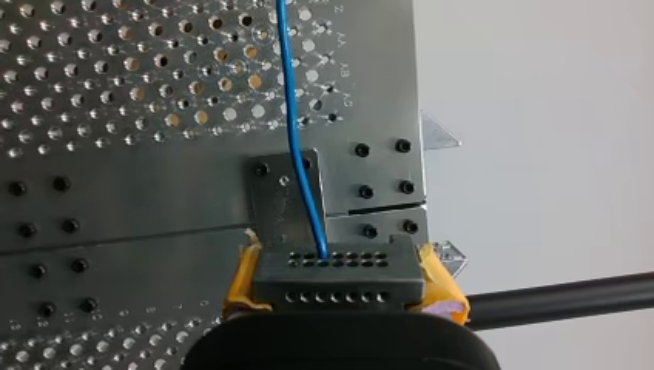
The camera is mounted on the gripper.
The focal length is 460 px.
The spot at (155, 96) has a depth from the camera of 32 centimetres.
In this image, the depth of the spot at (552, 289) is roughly 40 centimetres.
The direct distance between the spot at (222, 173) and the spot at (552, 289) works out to 29 centimetres.
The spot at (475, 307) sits 39 centimetres from the camera.
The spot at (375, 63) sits 32 centimetres from the camera.
